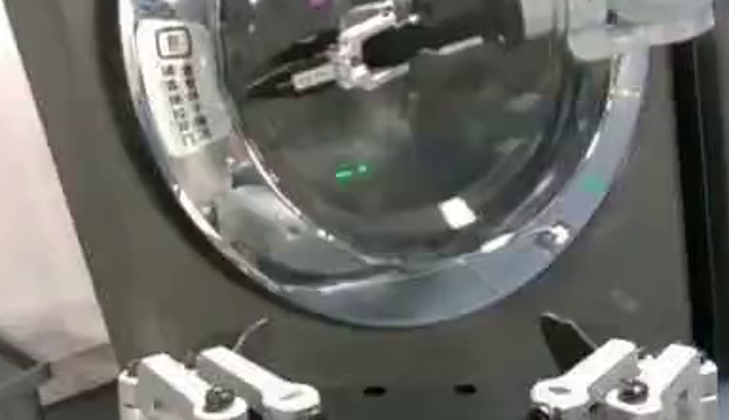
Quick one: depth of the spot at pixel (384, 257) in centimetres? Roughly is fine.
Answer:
Approximately 58 centimeters.
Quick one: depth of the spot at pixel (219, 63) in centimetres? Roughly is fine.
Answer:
Approximately 50 centimeters.
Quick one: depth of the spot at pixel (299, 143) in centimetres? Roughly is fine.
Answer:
Approximately 57 centimeters.
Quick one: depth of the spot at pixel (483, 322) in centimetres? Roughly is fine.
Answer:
Approximately 68 centimeters.
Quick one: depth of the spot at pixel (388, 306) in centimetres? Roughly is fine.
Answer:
Approximately 57 centimeters.
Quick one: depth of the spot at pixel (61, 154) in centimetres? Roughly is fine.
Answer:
Approximately 52 centimeters.
